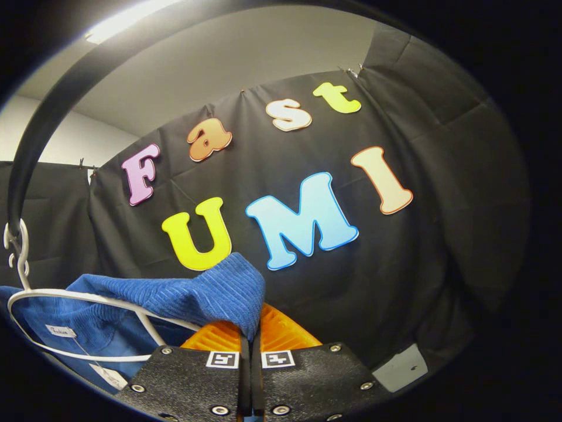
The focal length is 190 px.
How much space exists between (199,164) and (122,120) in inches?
91.96

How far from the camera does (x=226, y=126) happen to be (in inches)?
31.75

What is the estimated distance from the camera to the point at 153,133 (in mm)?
850

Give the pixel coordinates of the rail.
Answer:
[44,117]

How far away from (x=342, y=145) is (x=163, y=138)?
944mm

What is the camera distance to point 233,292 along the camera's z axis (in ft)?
0.353

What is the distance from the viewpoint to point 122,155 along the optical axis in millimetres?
834

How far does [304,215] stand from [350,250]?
0.224 metres

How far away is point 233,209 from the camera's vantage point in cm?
73.0

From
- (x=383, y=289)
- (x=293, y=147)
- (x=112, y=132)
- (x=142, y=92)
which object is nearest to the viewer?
(x=383, y=289)

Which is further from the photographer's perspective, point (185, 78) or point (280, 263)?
point (185, 78)

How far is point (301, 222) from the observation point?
2.202 feet

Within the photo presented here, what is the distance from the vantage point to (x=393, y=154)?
0.704m

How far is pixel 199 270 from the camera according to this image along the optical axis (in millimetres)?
682

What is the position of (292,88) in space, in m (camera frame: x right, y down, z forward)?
(0.098, -0.752, 0.815)

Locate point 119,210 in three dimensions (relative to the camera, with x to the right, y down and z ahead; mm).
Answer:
(-883, -9, 751)

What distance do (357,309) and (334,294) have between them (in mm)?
125

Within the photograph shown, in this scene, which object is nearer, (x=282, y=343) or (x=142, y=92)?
(x=282, y=343)
